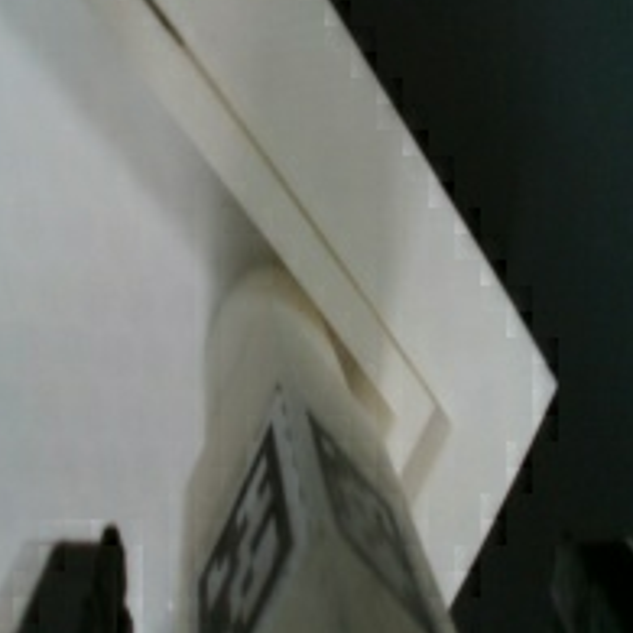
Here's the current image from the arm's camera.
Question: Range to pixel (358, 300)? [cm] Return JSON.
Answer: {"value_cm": 11.1}

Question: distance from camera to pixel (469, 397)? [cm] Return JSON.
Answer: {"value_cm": 12.1}

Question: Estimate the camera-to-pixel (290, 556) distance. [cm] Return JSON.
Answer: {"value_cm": 6.7}

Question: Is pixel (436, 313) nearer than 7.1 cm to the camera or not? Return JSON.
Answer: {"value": false}

